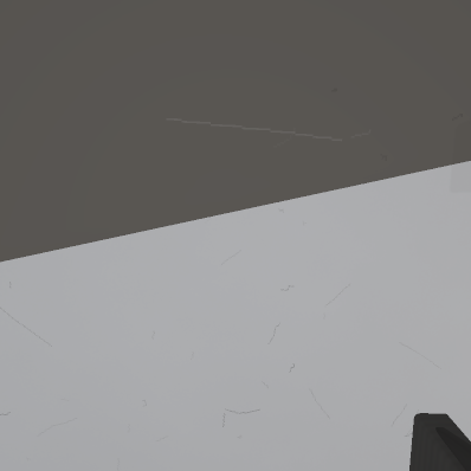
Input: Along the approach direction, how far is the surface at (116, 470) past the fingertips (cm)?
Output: 7.9 cm
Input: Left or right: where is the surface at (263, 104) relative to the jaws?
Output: right
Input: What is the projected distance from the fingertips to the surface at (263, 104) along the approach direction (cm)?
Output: 8.2 cm
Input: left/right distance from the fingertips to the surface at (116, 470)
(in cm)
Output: left 3.6 cm
